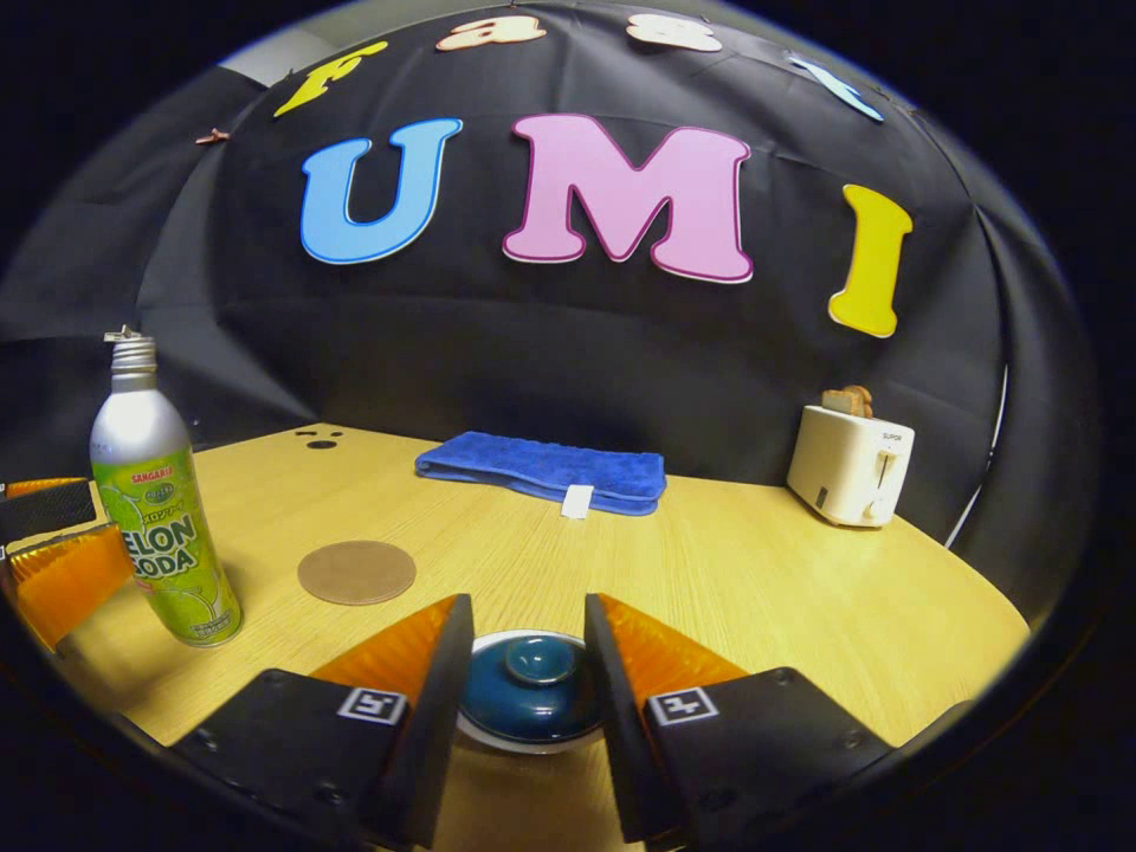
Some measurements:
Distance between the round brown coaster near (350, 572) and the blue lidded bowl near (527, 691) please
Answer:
roughly 21.5 cm
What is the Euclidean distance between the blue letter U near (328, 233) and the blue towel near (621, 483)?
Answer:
roughly 69.4 cm
